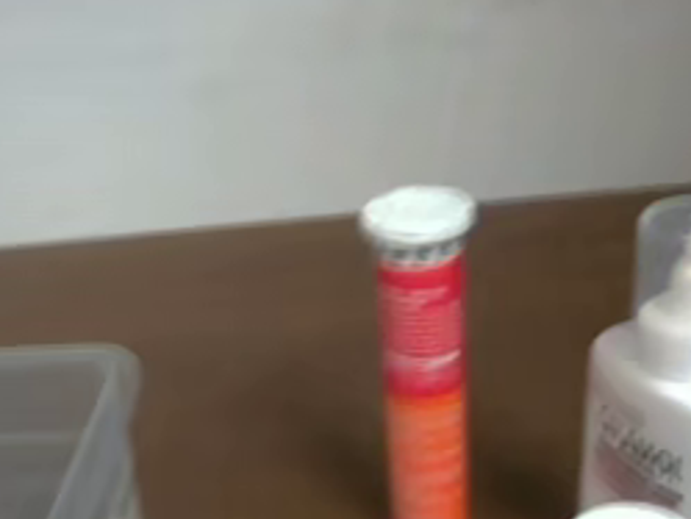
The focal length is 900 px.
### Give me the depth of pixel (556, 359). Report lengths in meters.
approximately 0.445 m

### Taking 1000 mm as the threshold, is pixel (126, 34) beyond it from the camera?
nope

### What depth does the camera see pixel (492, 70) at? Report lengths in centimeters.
approximately 59.6 cm

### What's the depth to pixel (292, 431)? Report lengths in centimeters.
approximately 40.6 cm

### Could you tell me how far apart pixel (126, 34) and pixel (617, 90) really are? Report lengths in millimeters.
approximately 318 mm

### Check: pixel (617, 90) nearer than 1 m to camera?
yep

